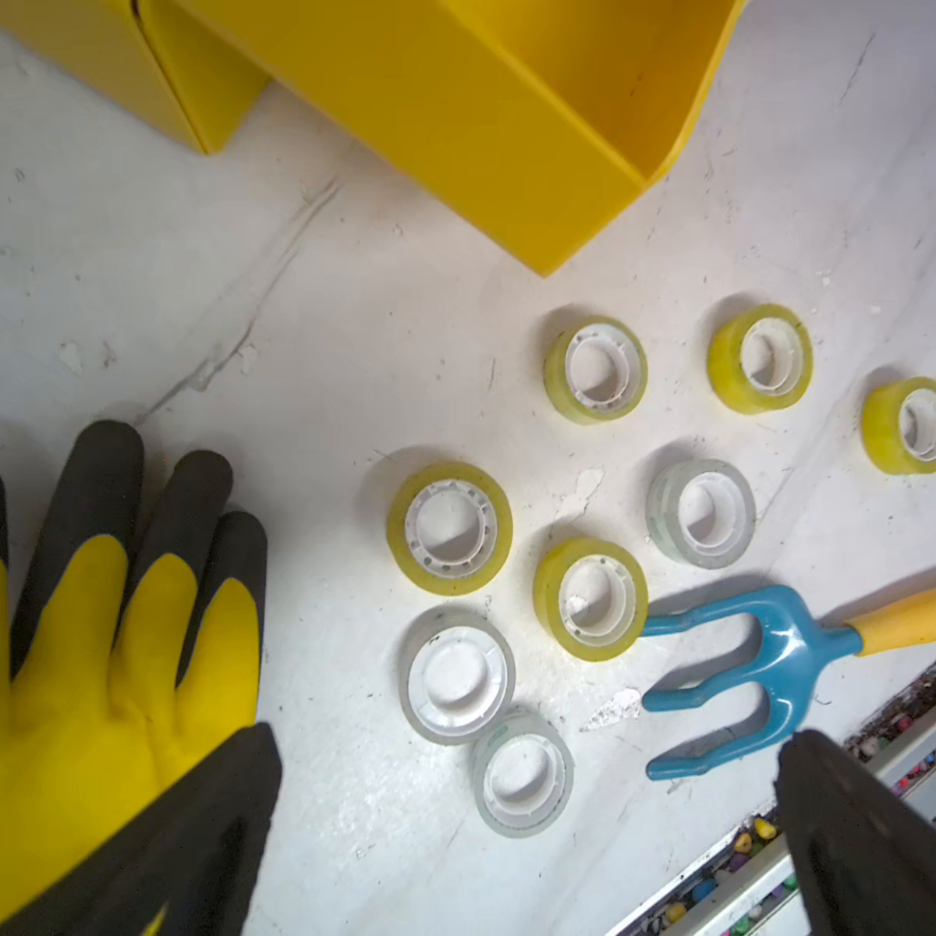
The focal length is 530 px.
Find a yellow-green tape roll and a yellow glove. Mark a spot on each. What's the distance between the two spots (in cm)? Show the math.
Yellow-green tape roll: at (591, 583), depth ≈ 23.7 cm
Yellow glove: at (45, 716), depth ≈ 15.6 cm
Offset in the image plane ≈ 17.2 cm
Depth offset = 23.7 − 15.6 = 8.1 cm
Straight-line distance = √(offset in the image plane² + depth offset²) = √(17.2² + 8.1²) = 19.0 cm
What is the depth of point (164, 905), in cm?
6.7
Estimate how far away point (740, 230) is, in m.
0.27
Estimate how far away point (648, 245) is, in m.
0.26
